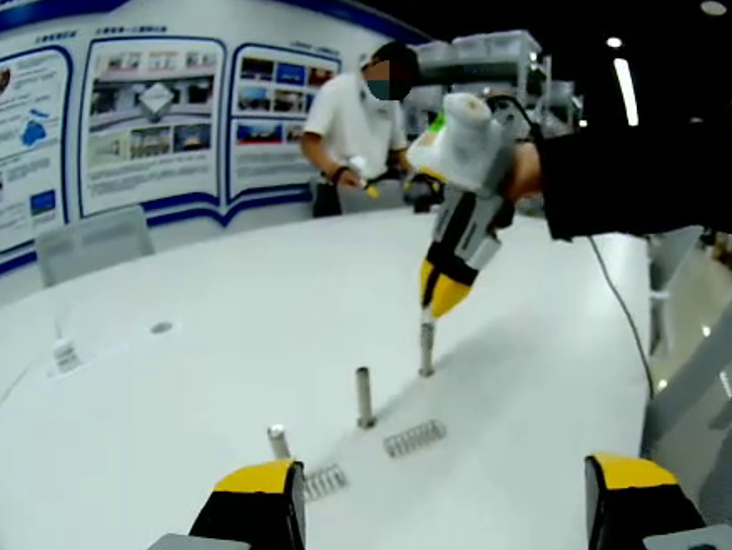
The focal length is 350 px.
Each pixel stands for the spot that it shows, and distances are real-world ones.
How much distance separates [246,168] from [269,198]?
0.952 feet

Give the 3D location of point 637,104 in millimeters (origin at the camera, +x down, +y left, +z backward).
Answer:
(-2315, -3307, -3159)

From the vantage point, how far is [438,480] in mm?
229

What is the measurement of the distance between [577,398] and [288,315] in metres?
0.406

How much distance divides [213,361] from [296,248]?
0.565 m

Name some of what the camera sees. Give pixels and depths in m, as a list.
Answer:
- person (353, 137): 1.451 m

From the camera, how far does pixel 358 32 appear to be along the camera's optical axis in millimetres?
2515

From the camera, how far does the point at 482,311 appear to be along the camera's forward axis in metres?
0.521

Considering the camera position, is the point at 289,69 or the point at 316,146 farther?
the point at 289,69

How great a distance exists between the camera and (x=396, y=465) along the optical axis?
247 millimetres

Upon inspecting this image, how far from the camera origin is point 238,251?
2.995 ft

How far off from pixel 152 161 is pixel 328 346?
199.1 cm

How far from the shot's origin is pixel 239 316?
0.520m

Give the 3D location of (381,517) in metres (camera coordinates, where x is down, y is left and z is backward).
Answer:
(0.163, -0.003, -0.201)

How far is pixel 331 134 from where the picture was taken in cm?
144.4

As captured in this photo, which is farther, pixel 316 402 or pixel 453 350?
pixel 453 350

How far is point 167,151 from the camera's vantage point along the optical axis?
5.994 ft

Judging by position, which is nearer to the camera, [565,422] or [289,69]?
[565,422]
